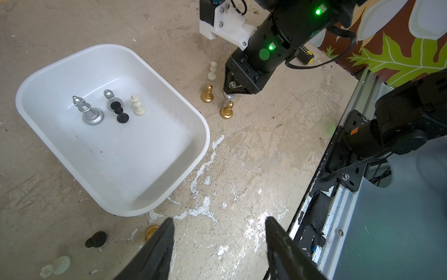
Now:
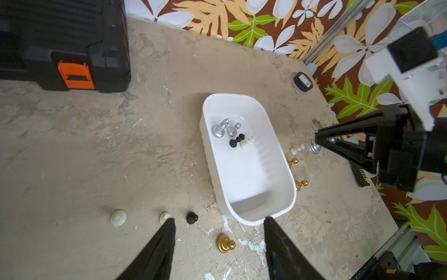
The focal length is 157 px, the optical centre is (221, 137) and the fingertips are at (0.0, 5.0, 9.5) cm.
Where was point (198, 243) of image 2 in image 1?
[122, 257]
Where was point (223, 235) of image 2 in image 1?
[150, 228]
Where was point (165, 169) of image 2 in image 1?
[35, 210]
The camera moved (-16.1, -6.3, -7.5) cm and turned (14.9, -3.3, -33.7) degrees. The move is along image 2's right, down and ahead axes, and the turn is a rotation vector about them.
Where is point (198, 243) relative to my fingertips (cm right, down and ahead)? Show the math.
Same point in image 1: (122, 257)
Lens distortion: small
With the camera's turn undone = (122, 257) rotated by (-14.9, 3.3, 33.7) degrees = (47, 232)
Disparity in x = 47 - 198 = -151 px
Pixels from centre = 47 - 221 = -174 px
Depth = (focal length × move right - pixels from centre × move ahead) / disparity = (157 × (-16.1) - (-174) × (-7.5)) / (-151) = (-2527.7 - 1305) / (-151) = -3832.7 / (-151) = 25.4 cm
Right of the camera ≈ -3.8 cm
Down from the camera ≈ 16.1 cm
From the fingertips = (right, down, depth) - fingertips = (-3.8, 16.1, 25.4) - (0.0, 5.0, 9.5) = (-3.8, 11.1, 15.9) cm
Between the fingers? no
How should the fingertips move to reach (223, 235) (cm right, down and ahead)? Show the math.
Same point in image 1: (150, 228)
Lens distortion: small
With the camera's turn undone = (150, 228) rotated by (-14.9, 3.3, 33.7) degrees = (95, 221)
Disparity in x = 95 - 223 = -128 px
Pixels from centre = 95 - 221 = -126 px
Depth = (focal length × move right - pixels from centre × move ahead) / disparity = (157 × (-16.1) - (-126) × (-7.5)) / (-128) = (-2527.7 - 945) / (-128) = -3472.7 / (-128) = 27.1 cm
Right of the camera ≈ 0.3 cm
Down from the camera ≈ 15.9 cm
From the fingertips = (right, down, depth) - fingertips = (0.3, 15.9, 27.1) - (0.0, 5.0, 9.5) = (0.3, 10.9, 17.6) cm
Between the fingers? no
